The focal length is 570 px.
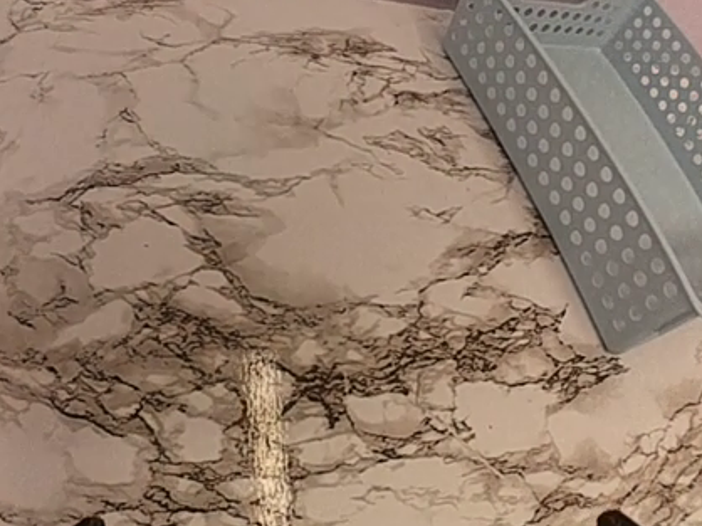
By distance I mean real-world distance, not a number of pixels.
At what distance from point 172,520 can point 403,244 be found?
0.191 metres

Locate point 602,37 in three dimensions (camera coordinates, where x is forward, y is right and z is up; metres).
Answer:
(0.475, 0.239, 0.214)

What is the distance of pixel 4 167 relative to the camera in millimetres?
275

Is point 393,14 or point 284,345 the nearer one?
point 284,345

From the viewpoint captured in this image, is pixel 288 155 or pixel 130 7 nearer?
pixel 288 155

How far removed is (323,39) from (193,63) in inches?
3.88

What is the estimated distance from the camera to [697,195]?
1.397 ft

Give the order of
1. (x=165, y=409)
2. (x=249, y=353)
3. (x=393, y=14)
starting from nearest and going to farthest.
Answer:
(x=165, y=409) → (x=249, y=353) → (x=393, y=14)

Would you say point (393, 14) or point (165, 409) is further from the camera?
point (393, 14)

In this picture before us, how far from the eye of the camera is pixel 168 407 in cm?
24.4

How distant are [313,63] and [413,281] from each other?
0.563 feet

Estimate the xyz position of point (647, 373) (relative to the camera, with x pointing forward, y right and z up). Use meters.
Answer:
(0.327, 0.191, -0.072)

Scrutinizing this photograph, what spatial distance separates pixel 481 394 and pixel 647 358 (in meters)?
0.132

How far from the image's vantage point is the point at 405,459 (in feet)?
0.860

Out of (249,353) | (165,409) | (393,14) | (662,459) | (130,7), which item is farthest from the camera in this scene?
(393,14)

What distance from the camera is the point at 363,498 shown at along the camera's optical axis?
24.8 centimetres

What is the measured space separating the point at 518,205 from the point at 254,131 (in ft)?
0.577

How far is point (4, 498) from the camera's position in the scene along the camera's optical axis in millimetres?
202

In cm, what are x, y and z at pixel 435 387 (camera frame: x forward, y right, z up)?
(28.4, 4.4, -6.4)

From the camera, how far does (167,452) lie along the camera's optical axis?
23.4 centimetres

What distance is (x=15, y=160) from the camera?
0.916ft

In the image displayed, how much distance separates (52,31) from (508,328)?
0.353m

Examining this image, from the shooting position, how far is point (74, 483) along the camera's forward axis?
0.706ft
